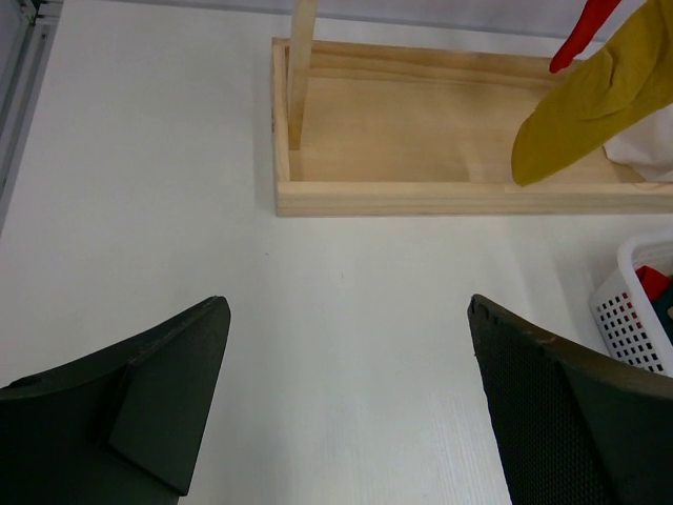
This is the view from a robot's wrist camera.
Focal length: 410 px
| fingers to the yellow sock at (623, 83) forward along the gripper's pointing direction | 24.0 cm |
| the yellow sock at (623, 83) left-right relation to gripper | Right |
